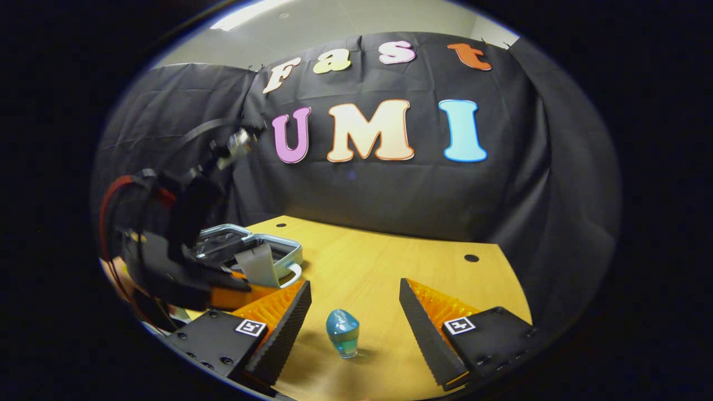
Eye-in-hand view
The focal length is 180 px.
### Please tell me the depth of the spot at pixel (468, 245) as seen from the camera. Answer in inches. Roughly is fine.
23 inches from the camera.

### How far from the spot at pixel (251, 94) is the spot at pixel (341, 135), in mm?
Straight line: 939 millimetres.

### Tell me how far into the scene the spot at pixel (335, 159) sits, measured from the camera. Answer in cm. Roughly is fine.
The camera is 76 centimetres from the spot at pixel (335, 159).

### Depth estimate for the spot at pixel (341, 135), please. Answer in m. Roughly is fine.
Looks like 0.74 metres.

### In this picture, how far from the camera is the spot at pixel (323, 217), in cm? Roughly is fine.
Close to 89 centimetres.

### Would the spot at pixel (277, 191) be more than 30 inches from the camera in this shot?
yes

